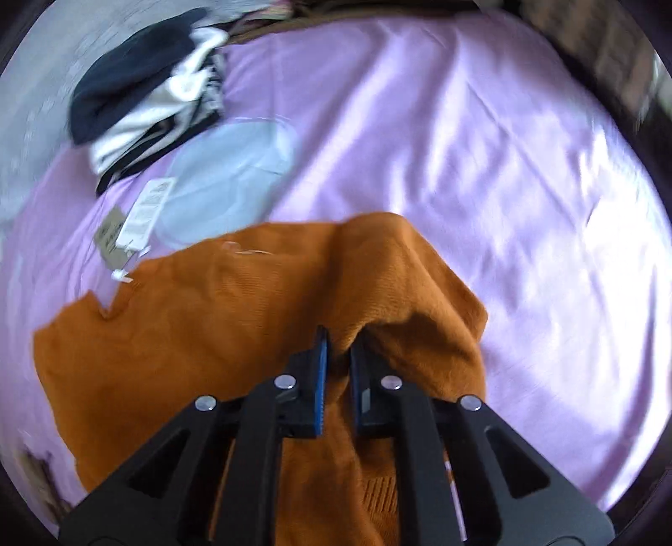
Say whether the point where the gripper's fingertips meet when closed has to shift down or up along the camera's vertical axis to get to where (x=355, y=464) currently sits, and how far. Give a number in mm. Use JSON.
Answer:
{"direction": "down", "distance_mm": 72}

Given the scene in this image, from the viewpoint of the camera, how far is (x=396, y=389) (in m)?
0.073

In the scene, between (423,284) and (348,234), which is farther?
(348,234)

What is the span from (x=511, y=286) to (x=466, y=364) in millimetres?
88

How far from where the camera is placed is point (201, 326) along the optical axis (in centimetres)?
14.2

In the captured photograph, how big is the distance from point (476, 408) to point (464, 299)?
0.292 feet

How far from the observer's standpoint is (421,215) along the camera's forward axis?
194 millimetres

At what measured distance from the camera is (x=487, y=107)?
252 millimetres

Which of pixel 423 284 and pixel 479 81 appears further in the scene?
pixel 479 81

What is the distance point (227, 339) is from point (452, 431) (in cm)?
12.7

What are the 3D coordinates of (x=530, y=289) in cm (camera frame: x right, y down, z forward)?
(15.2, 1.4, 16.1)

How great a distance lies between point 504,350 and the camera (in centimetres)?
14.7

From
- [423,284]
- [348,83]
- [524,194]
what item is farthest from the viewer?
[348,83]

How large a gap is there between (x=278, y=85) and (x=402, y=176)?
8.84 inches

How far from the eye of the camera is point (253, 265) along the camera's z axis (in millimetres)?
152

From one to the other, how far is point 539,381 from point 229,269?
230 millimetres

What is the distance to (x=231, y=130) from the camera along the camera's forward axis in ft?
0.842

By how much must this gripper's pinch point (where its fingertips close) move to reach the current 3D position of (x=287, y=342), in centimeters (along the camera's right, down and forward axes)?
(-2.7, 0.5, 0.9)

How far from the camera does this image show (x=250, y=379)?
133 millimetres

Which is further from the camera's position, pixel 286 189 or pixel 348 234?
pixel 286 189

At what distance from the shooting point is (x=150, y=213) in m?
0.213

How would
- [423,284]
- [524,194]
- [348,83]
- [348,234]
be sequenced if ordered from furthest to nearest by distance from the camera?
1. [348,83]
2. [524,194]
3. [348,234]
4. [423,284]

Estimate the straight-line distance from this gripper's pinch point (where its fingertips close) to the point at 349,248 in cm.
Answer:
5.1

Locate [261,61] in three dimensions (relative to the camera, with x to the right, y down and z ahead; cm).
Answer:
(-12.4, -34.7, 31.1)

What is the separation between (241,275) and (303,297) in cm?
4.0

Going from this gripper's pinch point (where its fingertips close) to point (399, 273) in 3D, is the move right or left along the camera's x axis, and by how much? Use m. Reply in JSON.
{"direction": "right", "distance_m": 0.029}

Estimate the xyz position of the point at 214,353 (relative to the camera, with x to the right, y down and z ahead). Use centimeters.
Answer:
(-7.4, 5.0, 13.9)
